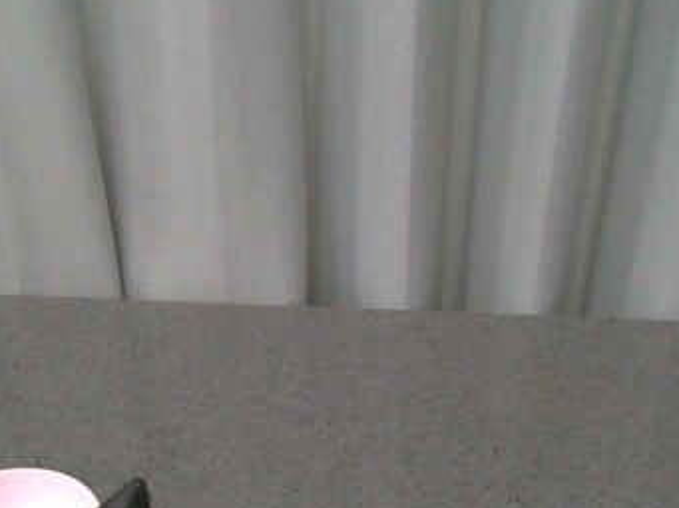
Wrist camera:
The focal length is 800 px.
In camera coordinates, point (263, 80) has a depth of 65 cm.
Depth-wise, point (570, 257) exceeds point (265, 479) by 21 cm.
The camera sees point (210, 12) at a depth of 62 cm.
